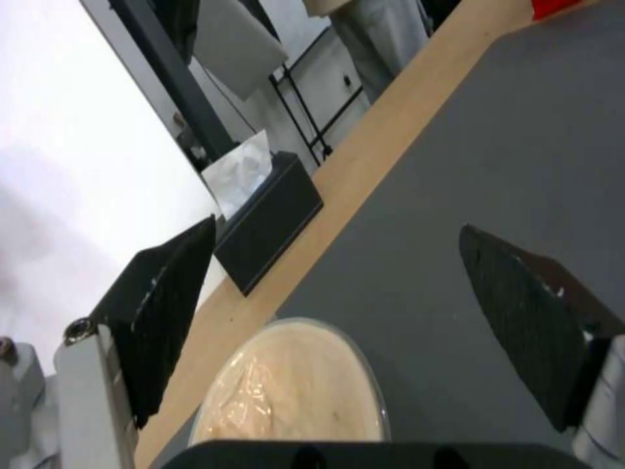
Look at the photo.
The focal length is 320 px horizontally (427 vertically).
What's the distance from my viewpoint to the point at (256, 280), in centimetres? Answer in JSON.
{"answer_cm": 56.8}
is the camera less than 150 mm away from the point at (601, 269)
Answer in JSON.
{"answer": false}
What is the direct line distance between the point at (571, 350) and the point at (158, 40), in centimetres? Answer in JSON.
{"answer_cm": 89.5}
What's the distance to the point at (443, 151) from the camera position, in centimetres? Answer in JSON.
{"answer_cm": 47.2}
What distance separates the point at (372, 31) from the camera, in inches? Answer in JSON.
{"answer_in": 47.6}
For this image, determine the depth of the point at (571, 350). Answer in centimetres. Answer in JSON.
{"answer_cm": 7.6}
